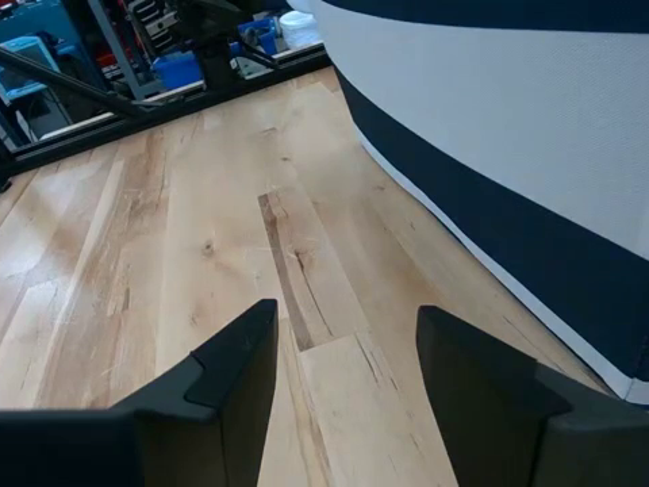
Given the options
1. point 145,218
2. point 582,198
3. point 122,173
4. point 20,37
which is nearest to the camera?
point 582,198

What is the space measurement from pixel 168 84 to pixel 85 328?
6.202 feet

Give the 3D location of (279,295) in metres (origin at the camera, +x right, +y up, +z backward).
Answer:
(-0.032, -0.036, -0.300)

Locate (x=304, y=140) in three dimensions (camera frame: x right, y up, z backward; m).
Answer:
(-0.023, 0.115, -0.488)

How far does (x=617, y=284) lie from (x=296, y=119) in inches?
17.49

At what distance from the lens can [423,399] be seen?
216 mm

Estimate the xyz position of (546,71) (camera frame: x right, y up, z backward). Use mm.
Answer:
(68, 53, -136)

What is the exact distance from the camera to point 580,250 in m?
0.168

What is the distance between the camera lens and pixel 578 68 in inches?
4.94

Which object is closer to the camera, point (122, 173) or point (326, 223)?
point (326, 223)

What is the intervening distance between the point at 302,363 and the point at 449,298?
9.5 centimetres

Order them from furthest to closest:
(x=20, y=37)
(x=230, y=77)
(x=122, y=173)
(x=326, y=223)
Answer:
(x=20, y=37) → (x=230, y=77) → (x=122, y=173) → (x=326, y=223)

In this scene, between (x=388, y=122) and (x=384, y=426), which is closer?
(x=384, y=426)

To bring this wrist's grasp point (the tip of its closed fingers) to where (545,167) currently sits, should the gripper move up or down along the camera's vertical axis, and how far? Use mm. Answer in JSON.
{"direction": "up", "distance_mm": 47}

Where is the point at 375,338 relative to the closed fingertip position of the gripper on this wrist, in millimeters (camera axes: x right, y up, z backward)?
(22, -36, -143)

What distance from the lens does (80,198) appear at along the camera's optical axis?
0.519 meters

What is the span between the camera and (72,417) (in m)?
0.034

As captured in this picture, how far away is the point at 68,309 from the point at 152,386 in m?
0.338

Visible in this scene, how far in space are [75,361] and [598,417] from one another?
321mm

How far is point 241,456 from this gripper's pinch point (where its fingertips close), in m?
0.047

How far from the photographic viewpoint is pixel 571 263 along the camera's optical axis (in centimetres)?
17.8

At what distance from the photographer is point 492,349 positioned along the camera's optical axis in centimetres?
8.1

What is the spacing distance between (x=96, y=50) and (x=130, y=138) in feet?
7.128

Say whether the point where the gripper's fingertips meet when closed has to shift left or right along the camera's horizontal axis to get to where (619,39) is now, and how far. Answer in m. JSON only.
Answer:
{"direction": "right", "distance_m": 0.066}

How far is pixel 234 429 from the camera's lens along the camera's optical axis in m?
0.064

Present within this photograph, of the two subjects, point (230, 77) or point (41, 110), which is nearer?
point (230, 77)

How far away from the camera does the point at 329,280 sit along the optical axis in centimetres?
29.9
